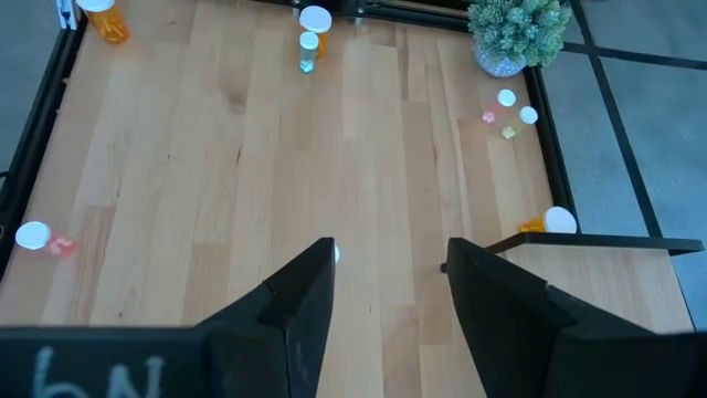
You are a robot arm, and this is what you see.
I need to know whether the round white cap located at (x=33, y=236) is less than 300 mm from the hand's fingertips. Answer in JSON.

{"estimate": false}

